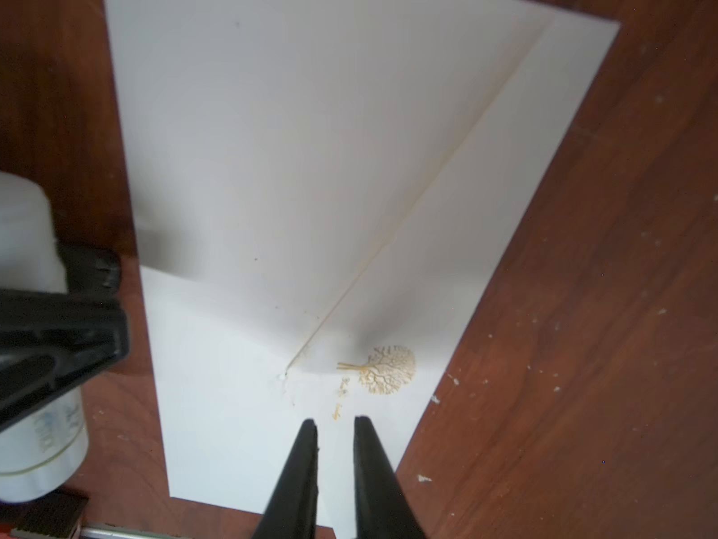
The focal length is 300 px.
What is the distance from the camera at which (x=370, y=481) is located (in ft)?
0.228

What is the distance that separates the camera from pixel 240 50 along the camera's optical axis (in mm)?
68

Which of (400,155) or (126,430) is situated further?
(126,430)

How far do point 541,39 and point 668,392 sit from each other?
0.133m

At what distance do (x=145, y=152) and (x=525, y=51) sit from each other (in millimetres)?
97

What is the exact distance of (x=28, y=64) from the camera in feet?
0.220

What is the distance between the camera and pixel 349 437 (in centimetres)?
13.6

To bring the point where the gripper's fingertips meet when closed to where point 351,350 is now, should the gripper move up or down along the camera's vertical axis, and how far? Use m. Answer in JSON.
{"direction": "up", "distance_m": 0.021}

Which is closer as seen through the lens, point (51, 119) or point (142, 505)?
point (51, 119)

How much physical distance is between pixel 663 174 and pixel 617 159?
0.045 feet

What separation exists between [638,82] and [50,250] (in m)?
0.141

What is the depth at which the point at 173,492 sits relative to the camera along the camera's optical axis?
0.531 ft

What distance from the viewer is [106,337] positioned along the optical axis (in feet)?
0.234

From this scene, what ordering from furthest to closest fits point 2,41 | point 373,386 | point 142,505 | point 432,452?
point 142,505 → point 432,452 → point 373,386 → point 2,41

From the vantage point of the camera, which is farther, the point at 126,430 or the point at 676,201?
the point at 126,430

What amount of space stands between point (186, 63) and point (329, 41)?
0.113 feet

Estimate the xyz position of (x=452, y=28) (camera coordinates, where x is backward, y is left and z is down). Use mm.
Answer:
(-68, -21, -50)

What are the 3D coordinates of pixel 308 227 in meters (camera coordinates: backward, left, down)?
(-0.089, 0.015, -0.012)

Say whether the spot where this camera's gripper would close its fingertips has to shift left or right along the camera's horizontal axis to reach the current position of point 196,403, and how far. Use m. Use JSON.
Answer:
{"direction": "left", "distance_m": 0.061}

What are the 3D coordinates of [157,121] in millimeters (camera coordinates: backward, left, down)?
(-74, 52, -36)

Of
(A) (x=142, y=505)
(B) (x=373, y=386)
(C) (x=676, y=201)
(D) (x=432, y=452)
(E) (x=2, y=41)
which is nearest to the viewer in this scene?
(E) (x=2, y=41)

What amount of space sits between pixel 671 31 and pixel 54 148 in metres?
0.153

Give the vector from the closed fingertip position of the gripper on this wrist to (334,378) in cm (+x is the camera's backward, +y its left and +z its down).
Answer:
(-2.4, 0.1, -0.9)

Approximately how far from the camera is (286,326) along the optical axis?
106 mm

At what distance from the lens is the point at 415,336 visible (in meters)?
0.110

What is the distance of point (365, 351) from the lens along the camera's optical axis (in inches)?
4.42

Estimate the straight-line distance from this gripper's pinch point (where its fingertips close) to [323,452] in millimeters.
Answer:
56
